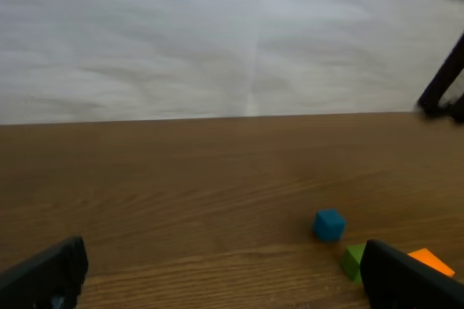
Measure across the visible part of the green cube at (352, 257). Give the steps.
True size ≈ 3.7 cm
Edge pixels: (350, 279), (354, 244)
Size in pixels = √((354 - 350)² + (279 - 244)²) = 35 px
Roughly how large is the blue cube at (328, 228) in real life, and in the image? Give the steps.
True size ≈ 4.0 cm
Edge pixels: (325, 241), (333, 209)
Size in pixels = √((333 - 325)² + (241 - 209)²) = 33 px
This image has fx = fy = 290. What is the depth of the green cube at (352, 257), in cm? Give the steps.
Distance = focal length × true size / size in pixels = 290 × 3.7 / 35 = 30.7 cm
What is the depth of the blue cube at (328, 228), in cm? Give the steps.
Distance = focal length × true size / size in pixels = 290 × 4.0 / 33 = 35.2 cm
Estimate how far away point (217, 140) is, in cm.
56.1
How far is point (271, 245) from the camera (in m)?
0.335
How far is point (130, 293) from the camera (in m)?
0.269
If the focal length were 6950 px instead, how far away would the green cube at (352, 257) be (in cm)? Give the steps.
Distance = focal length × true size / size in pixels = 6950 × 3.7 / 35 = 734.7 cm
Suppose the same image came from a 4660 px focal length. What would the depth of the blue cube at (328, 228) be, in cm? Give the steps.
Distance = focal length × true size / size in pixels = 4660 × 4.0 / 33 = 564.8 cm
